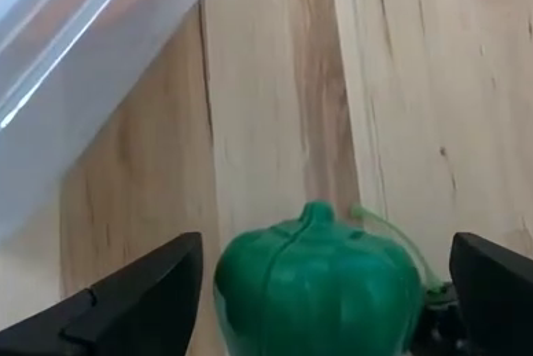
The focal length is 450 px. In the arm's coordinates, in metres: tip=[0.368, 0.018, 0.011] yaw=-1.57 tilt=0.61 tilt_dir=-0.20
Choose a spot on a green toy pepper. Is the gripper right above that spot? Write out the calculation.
Green toy pepper: pixel (318, 305)
Where the gripper would land: (336, 256)
Gap right in the picture ≈ -0.009 m
Gap up in the picture ≈ -0.012 m
Picture right, in the arm's axes = (cos(yaw), sin(yaw)) = (cos(-1.57), sin(-1.57)) = (0.001, -1.000)
Picture up, in the arm's axes = (-sin(yaw), cos(yaw)) = (1.000, 0.001)
Move = gap right × picture right + gap up × picture up = -0.009 × (0.001, -1.000) + (-0.012) × (1.000, 0.001) = (-0.012, 0.009) m
Target = tip + move = (0.368, 0.018) + (-0.012, 0.009) = (0.356, 0.027) m
Length of the move = √((-0.012)² + 0.009²) = 0.015 m
Lined up (within 0.02 m)? 0.015 < 0.02, so yes
